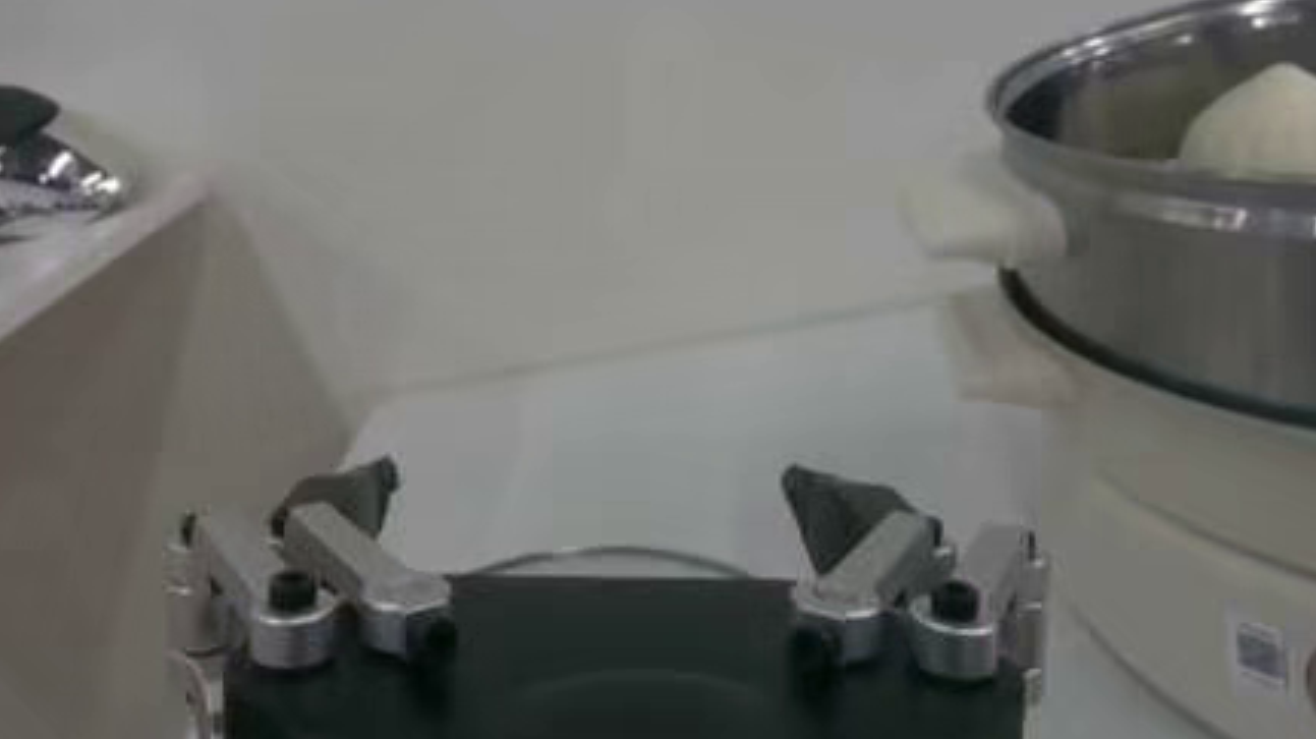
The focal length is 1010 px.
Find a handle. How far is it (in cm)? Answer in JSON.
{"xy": [975, 215], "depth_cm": 35.4}
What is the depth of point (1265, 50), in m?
0.45
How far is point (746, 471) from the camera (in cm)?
58.9
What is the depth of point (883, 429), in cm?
59.5
